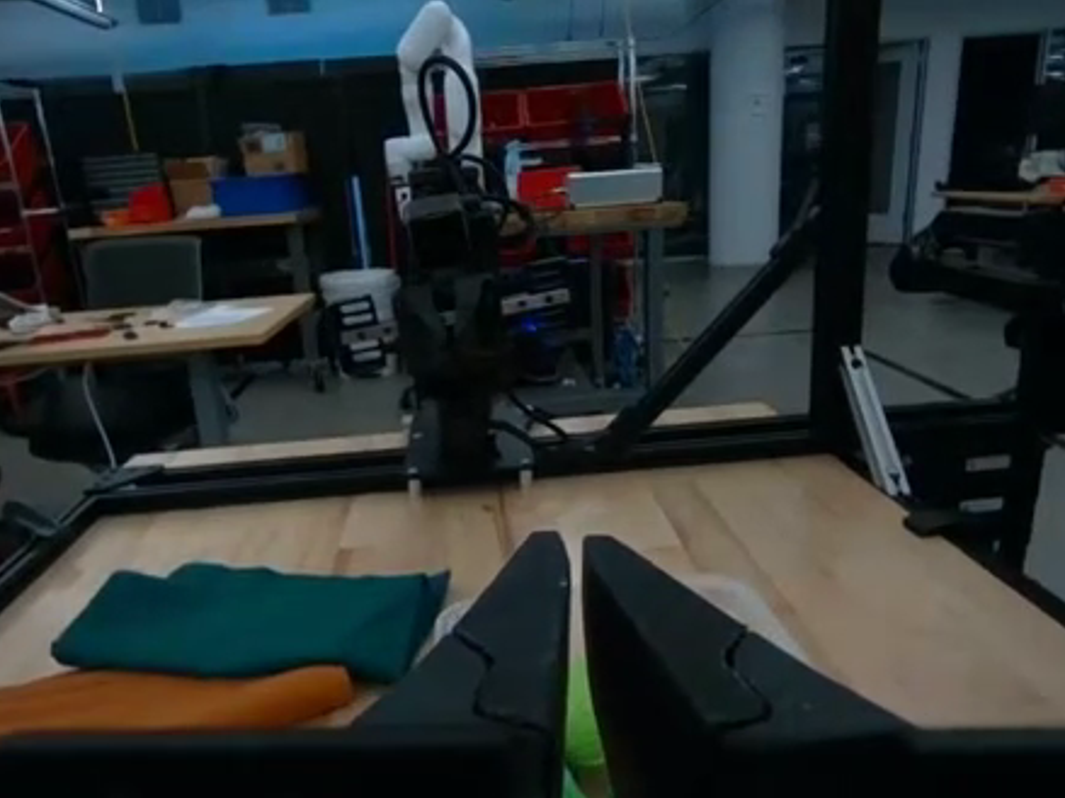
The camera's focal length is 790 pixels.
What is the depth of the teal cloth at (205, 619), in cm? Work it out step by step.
Actual size ≈ 24.0 cm
Opposite edges: (77, 614), (429, 629)
Size in the image = √((429 − 77)² + (629 − 614)²) = 352 px
Distance = focal length × actual size / size in the image = 790 × 24.0 / 352 = 53.9 cm
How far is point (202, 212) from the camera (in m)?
4.044
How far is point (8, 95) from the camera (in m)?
4.112
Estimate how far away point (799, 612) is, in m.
0.518
